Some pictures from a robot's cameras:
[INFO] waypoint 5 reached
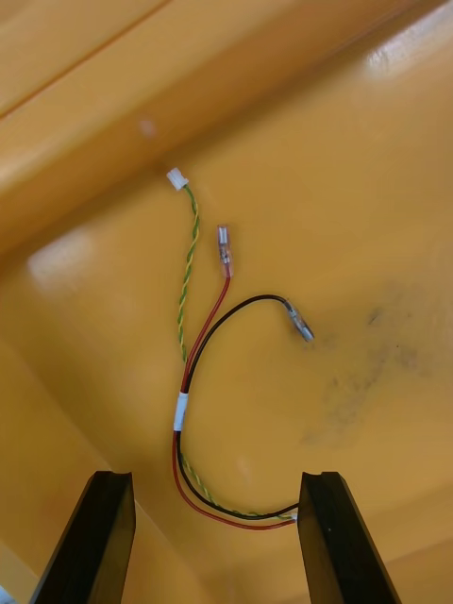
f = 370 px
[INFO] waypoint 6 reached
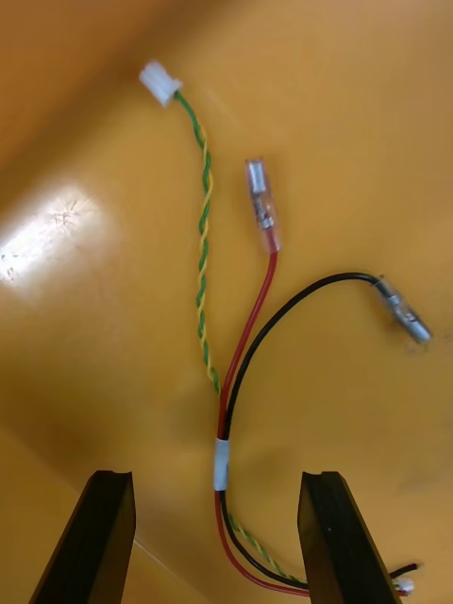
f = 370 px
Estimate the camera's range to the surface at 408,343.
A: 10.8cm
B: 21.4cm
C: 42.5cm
A
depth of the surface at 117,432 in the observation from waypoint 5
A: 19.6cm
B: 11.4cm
A
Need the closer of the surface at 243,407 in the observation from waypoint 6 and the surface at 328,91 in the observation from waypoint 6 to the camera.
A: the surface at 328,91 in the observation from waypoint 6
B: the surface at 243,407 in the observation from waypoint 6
A
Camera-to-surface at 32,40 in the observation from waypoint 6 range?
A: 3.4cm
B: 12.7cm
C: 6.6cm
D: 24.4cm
C
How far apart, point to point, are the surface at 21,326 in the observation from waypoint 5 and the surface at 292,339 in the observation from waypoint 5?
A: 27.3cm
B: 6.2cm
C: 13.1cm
C
